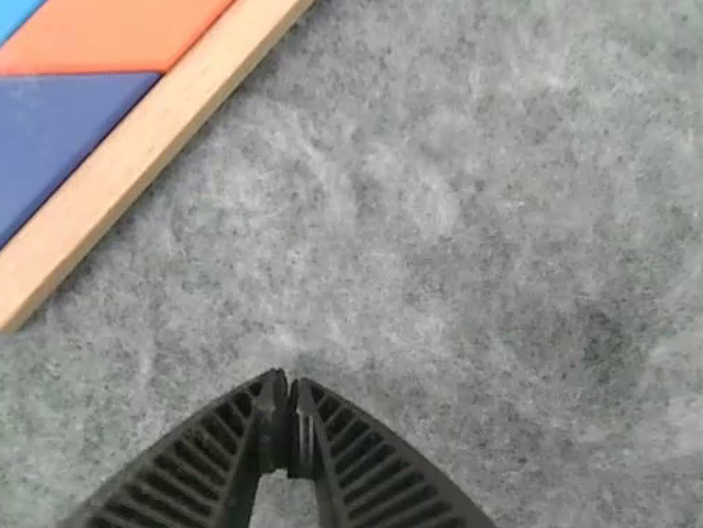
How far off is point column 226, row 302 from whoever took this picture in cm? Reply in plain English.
The depth is 13.5 centimetres.
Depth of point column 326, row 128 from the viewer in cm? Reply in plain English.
14.5 centimetres, roughly.
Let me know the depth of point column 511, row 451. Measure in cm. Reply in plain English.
Its depth is about 14.3 centimetres.
